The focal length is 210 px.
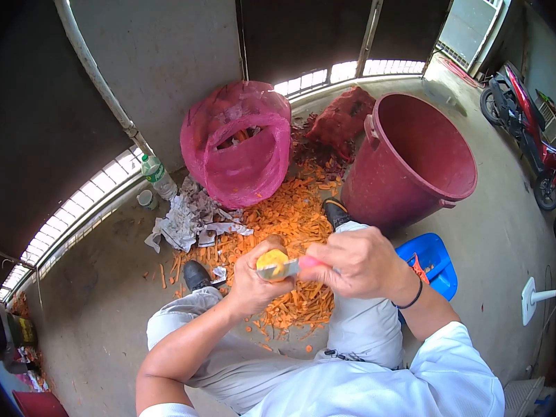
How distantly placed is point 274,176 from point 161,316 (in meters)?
0.581

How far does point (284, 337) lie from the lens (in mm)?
767

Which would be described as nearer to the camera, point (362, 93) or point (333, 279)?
point (333, 279)

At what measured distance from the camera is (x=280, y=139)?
2.221 ft

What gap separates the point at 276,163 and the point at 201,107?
1.182 feet

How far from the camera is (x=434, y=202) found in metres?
0.513

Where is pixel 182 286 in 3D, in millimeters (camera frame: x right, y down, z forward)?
(-425, 345, 839)

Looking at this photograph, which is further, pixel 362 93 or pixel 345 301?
pixel 362 93

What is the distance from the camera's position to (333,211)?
0.907 metres

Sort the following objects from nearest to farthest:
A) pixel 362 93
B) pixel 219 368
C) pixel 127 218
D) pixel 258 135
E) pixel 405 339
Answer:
1. pixel 219 368
2. pixel 405 339
3. pixel 258 135
4. pixel 127 218
5. pixel 362 93

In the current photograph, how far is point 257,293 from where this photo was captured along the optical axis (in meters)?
0.269

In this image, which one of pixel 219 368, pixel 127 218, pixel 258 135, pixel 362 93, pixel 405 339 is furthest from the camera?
pixel 362 93

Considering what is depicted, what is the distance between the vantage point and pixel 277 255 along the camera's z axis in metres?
0.270

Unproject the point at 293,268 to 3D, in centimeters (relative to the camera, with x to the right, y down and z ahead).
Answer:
(2.0, 7.7, 26.8)

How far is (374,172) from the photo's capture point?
24.72 inches

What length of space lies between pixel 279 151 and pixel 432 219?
948mm

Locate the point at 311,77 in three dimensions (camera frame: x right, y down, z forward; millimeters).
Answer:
(215, -845, 1178)

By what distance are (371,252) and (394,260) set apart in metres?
0.052

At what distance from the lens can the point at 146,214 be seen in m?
0.949

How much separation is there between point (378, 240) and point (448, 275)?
0.585 m

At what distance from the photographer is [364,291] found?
0.234 metres

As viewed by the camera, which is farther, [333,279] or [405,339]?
[405,339]

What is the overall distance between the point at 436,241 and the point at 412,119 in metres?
0.536
